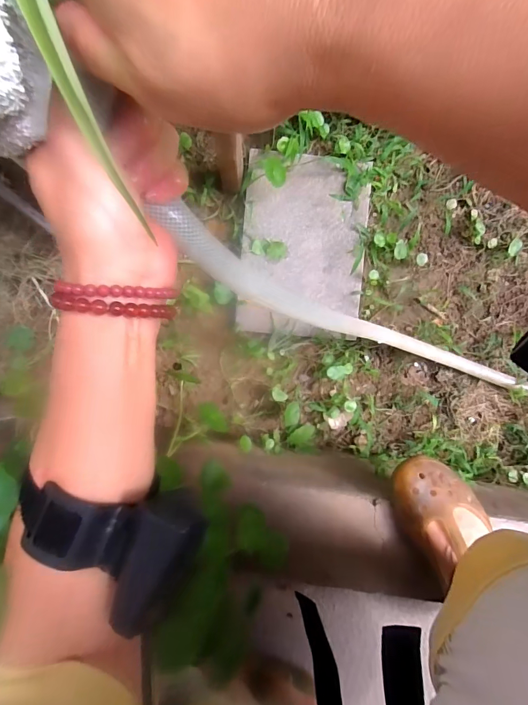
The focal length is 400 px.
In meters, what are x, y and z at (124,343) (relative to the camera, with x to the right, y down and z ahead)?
(-0.074, -0.005, 0.213)

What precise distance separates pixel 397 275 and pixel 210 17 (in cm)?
63.7

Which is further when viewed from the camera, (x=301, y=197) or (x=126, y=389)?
(x=301, y=197)

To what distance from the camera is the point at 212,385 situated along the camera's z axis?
700mm

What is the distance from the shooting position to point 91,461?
21.1 centimetres

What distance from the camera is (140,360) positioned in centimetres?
22.4

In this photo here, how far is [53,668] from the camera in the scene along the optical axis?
20.1 centimetres

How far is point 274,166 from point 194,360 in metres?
0.337

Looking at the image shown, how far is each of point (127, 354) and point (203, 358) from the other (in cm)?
48.6

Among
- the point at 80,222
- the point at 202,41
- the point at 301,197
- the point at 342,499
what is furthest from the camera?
the point at 301,197

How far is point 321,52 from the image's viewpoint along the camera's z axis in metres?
0.106

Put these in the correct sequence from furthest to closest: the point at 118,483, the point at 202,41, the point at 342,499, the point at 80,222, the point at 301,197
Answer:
the point at 301,197 → the point at 342,499 → the point at 118,483 → the point at 80,222 → the point at 202,41

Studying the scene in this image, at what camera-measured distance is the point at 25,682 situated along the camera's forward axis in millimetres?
192

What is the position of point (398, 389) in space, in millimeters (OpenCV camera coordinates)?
(235, 64, 695)

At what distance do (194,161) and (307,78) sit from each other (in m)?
0.626

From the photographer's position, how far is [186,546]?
205 mm

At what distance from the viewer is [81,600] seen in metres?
0.212

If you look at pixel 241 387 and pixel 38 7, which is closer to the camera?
pixel 38 7

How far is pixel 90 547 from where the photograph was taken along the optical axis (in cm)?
20.7

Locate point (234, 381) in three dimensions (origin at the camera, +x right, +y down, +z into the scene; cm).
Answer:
(-5.2, 5.0, 69.6)

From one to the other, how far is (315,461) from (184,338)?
0.993 feet

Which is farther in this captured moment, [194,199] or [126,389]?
[194,199]

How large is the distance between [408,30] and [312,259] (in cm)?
58.9
